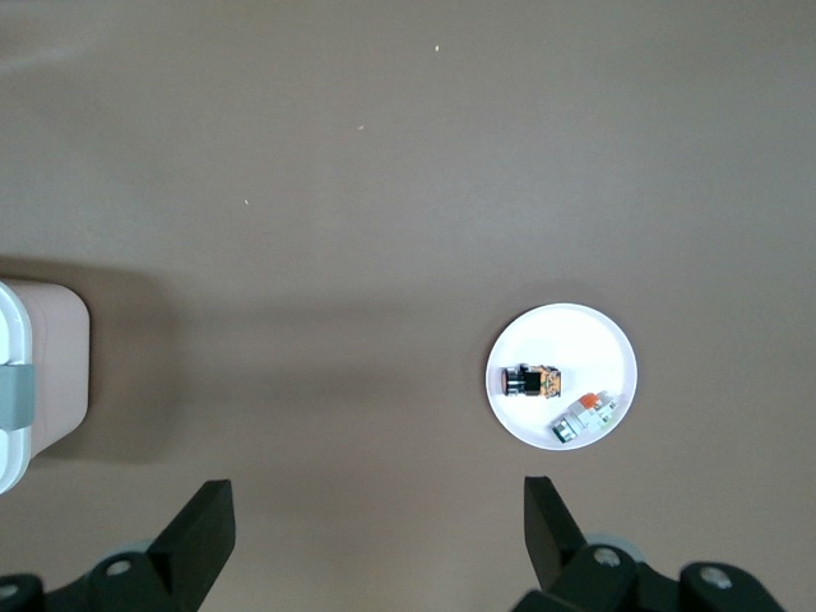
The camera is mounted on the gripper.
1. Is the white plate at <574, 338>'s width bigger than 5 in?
Yes.
